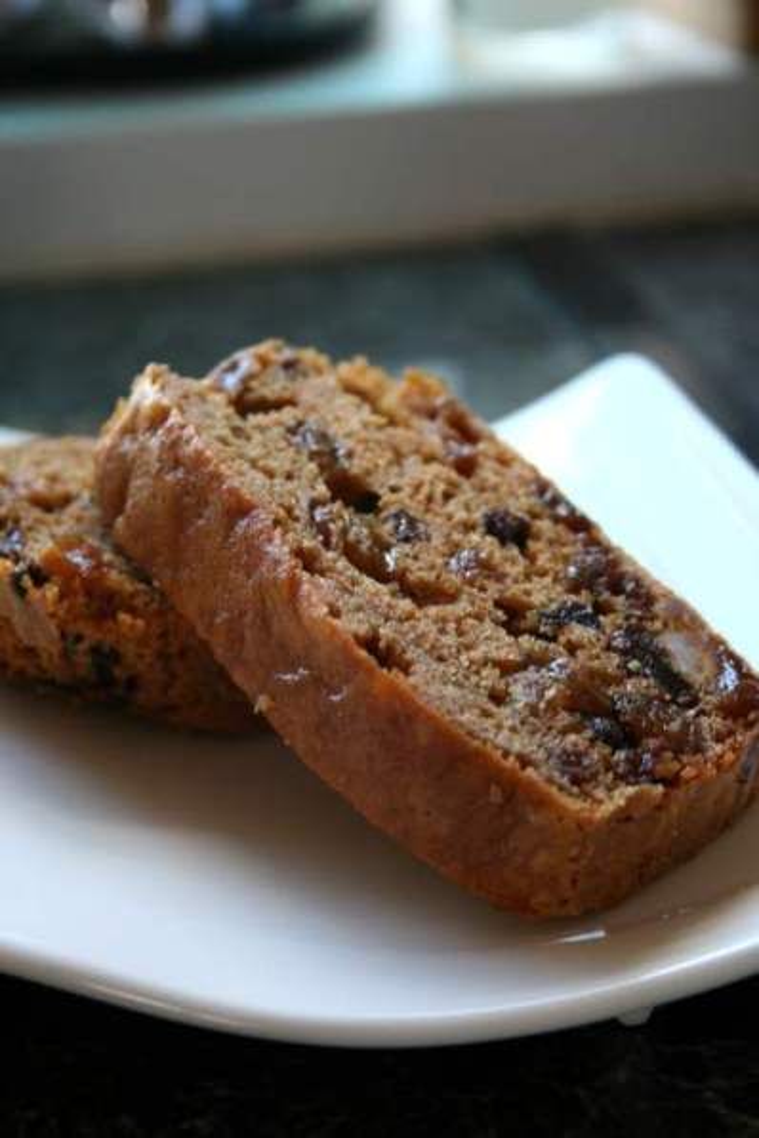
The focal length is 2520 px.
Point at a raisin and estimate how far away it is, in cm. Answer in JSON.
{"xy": [653, 662], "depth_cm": 34.4}
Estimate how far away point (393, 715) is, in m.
0.321
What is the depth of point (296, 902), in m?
0.325
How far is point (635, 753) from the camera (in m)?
0.326
